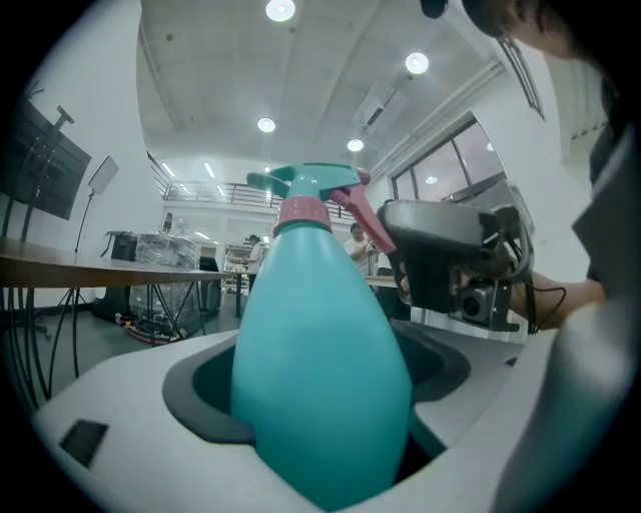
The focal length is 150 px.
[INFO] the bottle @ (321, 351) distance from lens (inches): 1.7
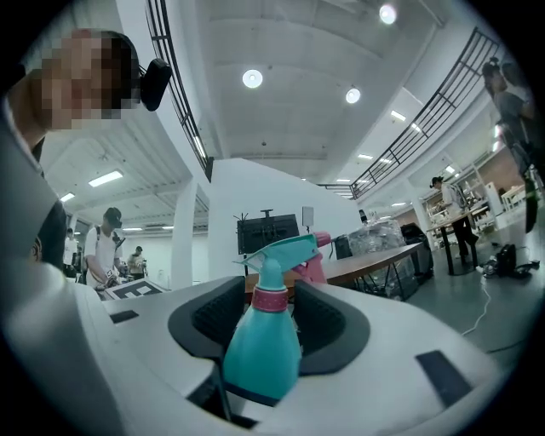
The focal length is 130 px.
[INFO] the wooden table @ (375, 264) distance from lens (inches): 16.5
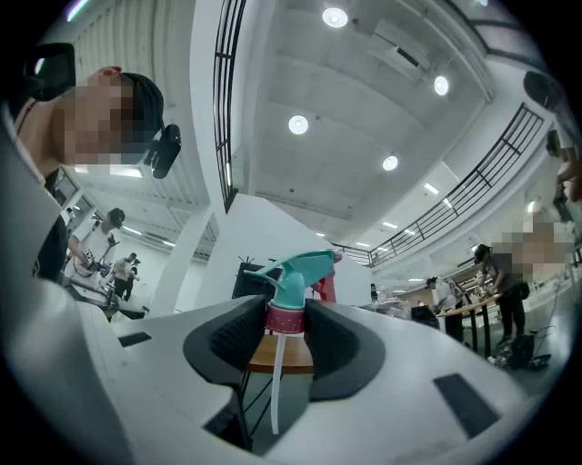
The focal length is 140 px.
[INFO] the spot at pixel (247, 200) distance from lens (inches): 123.3
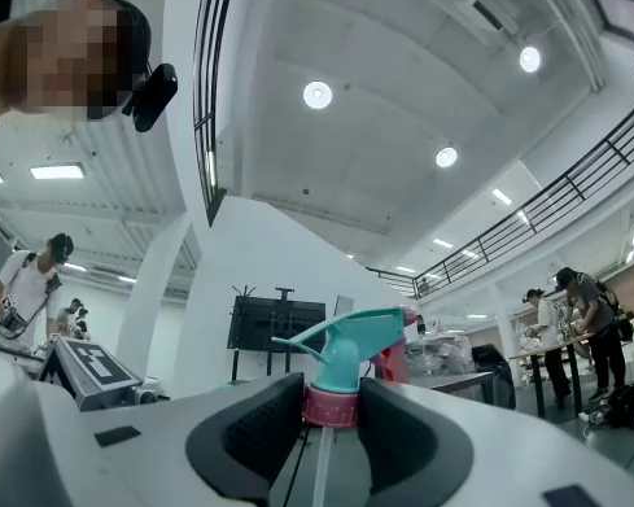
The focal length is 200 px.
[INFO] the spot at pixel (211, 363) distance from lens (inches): 72.4
